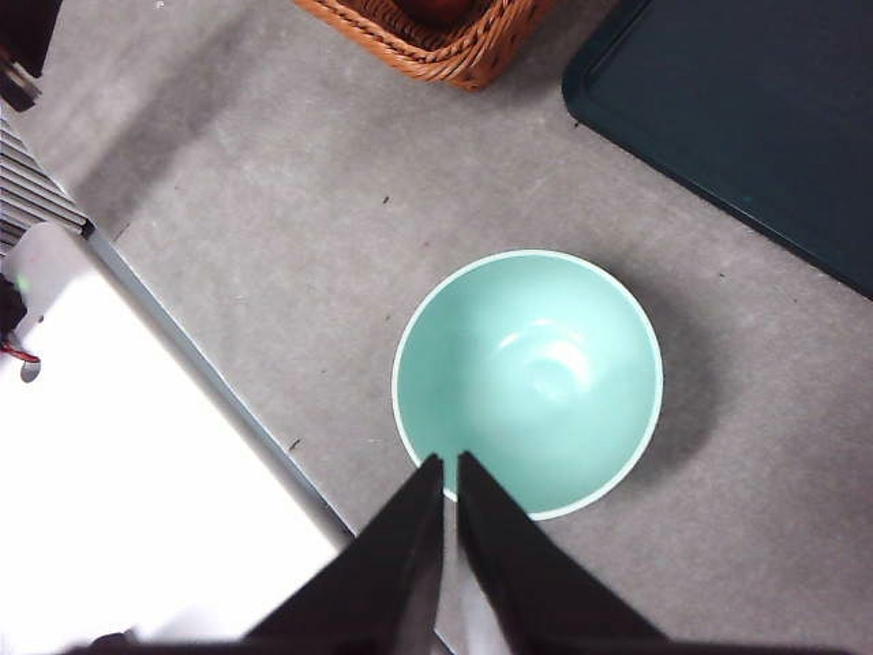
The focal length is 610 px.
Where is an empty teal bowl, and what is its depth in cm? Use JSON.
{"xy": [528, 382], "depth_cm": 31.4}
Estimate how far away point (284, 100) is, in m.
0.432
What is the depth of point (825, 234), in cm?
29.1
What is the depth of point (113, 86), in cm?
49.7
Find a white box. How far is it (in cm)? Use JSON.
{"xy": [123, 450], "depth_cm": 39.7}
